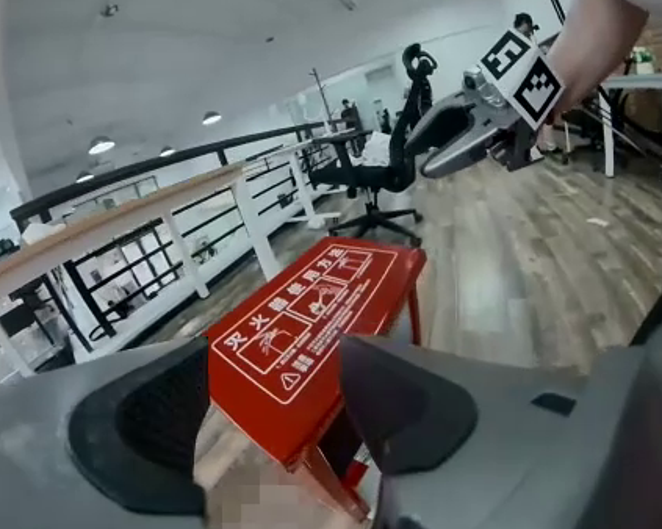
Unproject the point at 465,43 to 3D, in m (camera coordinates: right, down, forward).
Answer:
(3.051, -4.227, 3.393)

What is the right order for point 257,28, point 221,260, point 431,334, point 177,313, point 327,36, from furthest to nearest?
1. point 327,36
2. point 257,28
3. point 221,260
4. point 177,313
5. point 431,334

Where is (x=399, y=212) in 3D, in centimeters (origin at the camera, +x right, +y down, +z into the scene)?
(48.4, -35.1, 162.9)

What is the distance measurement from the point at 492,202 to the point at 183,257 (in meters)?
2.23

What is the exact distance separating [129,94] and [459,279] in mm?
6772

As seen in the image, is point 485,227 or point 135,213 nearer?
point 135,213

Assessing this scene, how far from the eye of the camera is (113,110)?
3381 millimetres

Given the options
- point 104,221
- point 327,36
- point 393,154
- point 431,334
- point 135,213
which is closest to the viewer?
point 104,221

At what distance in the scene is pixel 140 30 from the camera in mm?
1800

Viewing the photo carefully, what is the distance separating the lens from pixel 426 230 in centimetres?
156.2

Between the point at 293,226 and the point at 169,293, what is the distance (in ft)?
4.34

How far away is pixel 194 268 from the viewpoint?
1404 millimetres

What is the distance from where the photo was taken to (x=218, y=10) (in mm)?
2265

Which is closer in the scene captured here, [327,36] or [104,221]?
[104,221]

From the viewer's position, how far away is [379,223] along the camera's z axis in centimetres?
154.6

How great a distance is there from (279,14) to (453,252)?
5427 mm

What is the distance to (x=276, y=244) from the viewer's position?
2045mm

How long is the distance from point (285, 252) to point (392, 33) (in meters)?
5.33

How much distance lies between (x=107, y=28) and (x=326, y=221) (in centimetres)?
436.1

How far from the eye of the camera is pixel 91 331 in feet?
3.57

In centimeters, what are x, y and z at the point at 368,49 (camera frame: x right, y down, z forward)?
(108.7, -459.7, 397.6)

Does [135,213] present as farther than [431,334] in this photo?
No

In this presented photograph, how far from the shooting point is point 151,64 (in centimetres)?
278.2
